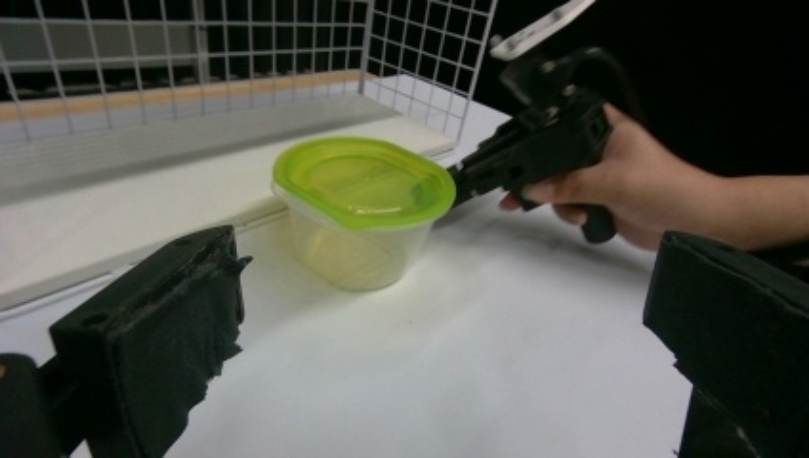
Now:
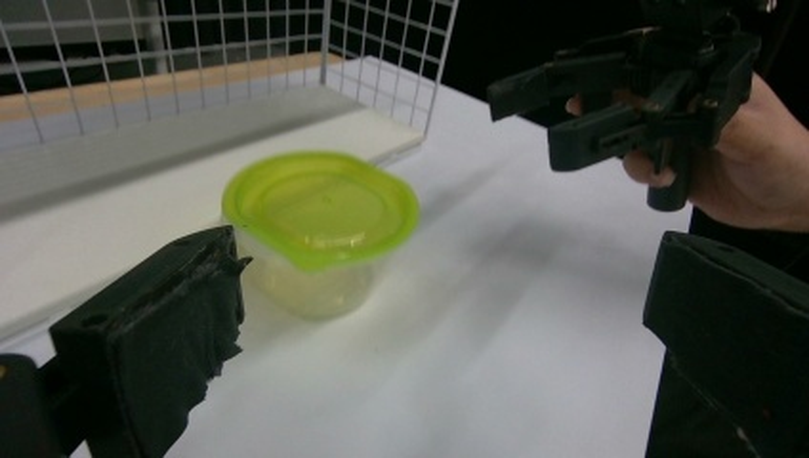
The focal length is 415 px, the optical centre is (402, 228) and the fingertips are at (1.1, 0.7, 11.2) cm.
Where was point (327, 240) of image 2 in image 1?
[368, 210]
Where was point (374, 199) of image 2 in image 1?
[412, 179]
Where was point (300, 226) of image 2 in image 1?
[343, 196]
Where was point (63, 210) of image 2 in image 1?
[127, 183]
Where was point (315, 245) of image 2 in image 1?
[357, 212]
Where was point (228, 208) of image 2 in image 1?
[278, 177]
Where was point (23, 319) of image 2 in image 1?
[87, 269]
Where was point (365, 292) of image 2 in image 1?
[400, 271]
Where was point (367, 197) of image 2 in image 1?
[404, 177]
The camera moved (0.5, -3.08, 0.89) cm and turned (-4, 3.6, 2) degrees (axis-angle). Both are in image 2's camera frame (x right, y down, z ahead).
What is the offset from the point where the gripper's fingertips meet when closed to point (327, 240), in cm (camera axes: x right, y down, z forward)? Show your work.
Same point in image 1: (368, 210)
Lens distortion: small
With the camera's turn undone = (368, 210) rotated by (4, -3.6, -2) degrees = (340, 182)
Shift in y = 182 - 240 = -58 px
Pixels from centre = 182 - 228 = -46 px
Depth = (focal length * move down - pixels from centre * move ahead) / shift = (415 * (-3.08) - (-46) * 0.89) / (-58) = (-1278.2 - (-40.94)) / (-58) = -1237.26 / (-58) = 21.3 cm
Right of the camera = (x - centre x) * depth / focal length = (327 - 402) * 21.3 / 415 = -3.8 cm
Down from the camera = (y - centre y) * depth / focal length = (240 - 228) * 21.3 / 415 = 0.6 cm
Offset = (right, down, depth) - fingertips = (-3.8, 0.6, 21.3) - (1.1, 0.7, 11.2) = (-4.9, -0.1, 10.1) cm
Between the fingers? no
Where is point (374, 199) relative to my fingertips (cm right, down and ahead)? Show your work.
Same point in image 1: (412, 179)
Lens distortion: small
With the camera's turn undone = (412, 179) rotated by (4, -3.6, -2) degrees = (384, 149)
Shift in y = 149 - 199 = -50 px
Pixels from centre = 149 - 228 = -79 px
Depth = (focal length * move down - pixels from centre * move ahead) / shift = (415 * (-3.08) - (-79) * 0.89) / (-50) = (-1278.2 - (-70.31)) / (-50) = -1207.89 / (-50) = 24.2 cm
Right of the camera = (x - centre x) * depth / focal length = (374 - 402) * 24.2 / 415 = -1.6 cm
Down from the camera = (y - centre y) * depth / focal length = (199 - 228) * 24.2 / 415 = -1.7 cm
Offset = (right, down, depth) - fingertips = (-1.6, -1.7, 24.2) - (1.1, 0.7, 11.2) = (-2.7, -2.4, 13.0) cm
Between the fingers? no
